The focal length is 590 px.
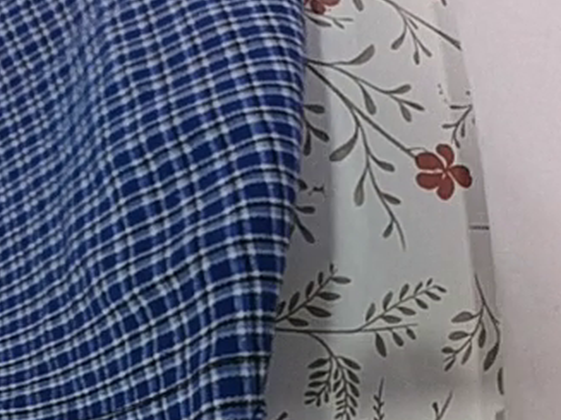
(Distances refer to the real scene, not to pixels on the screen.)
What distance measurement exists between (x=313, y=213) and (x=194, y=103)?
57mm

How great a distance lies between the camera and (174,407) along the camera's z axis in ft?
0.436

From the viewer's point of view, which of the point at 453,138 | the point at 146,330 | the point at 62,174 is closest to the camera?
the point at 146,330

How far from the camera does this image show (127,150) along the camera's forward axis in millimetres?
155

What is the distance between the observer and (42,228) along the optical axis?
0.548 feet

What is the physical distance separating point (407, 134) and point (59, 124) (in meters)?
0.112

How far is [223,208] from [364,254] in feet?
0.199

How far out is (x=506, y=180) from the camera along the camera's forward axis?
0.588ft

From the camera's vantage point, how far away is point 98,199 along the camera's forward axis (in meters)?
0.158

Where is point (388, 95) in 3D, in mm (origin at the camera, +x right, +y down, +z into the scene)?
(37, -39, 194)

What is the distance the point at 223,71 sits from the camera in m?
0.151

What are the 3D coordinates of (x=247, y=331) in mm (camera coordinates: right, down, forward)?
(-7, 28, 133)

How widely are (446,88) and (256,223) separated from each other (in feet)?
0.309

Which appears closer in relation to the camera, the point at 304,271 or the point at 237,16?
the point at 237,16

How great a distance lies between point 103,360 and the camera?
0.487ft

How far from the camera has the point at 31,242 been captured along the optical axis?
0.551ft

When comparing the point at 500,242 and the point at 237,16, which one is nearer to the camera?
the point at 237,16

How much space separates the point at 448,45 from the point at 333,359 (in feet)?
0.375

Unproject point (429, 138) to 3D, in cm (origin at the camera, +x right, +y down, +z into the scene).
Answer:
(5.0, -2.4, 19.1)

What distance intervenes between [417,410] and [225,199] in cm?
9.5

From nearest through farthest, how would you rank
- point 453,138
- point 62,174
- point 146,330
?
point 146,330 → point 62,174 → point 453,138

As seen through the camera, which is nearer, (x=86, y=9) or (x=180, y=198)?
(x=180, y=198)

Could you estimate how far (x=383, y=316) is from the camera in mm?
183
